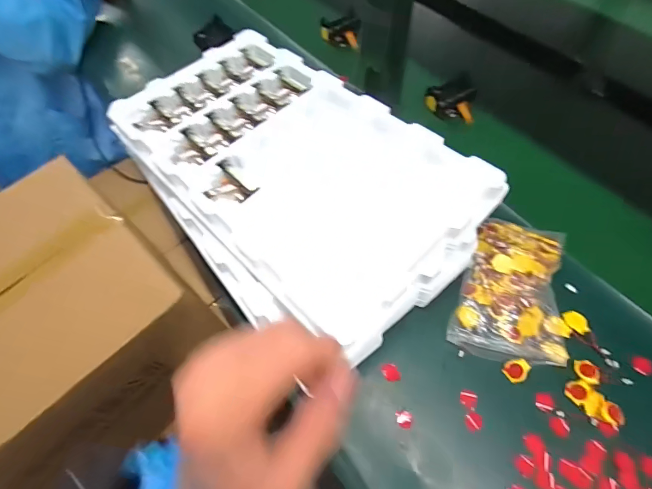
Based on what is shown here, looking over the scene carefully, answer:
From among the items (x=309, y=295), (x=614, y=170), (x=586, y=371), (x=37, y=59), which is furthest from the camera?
(x=37, y=59)

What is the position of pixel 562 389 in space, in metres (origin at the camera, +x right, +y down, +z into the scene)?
(0.239, 0.147, 0.364)

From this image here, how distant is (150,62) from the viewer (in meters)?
0.843

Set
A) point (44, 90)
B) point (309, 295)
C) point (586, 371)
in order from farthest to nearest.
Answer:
1. point (44, 90)
2. point (586, 371)
3. point (309, 295)

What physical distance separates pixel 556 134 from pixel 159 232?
84.4cm

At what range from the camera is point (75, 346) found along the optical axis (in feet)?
1.635

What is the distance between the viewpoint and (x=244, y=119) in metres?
0.453

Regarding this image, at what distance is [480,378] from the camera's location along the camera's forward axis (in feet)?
1.245

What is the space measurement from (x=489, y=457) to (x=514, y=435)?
3.3 cm

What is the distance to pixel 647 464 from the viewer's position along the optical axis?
1.074 feet

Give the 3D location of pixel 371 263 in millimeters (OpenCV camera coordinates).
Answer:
(44, 18, 347)

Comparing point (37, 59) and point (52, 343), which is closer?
point (52, 343)

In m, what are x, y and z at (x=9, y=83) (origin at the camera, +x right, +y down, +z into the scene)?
(-0.677, -0.345, 0.773)

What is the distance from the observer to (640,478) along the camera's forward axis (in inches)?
12.77

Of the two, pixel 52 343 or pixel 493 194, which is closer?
pixel 493 194

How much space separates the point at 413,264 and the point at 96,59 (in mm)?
832

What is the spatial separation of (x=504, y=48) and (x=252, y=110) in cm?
58.8

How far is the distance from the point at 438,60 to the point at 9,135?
39.20 inches

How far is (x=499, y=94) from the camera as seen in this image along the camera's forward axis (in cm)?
77.6

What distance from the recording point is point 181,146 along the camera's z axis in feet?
1.407

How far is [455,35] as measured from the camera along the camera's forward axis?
76.4 cm

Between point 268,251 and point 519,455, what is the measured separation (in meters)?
0.307

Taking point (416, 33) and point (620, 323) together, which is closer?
point (620, 323)
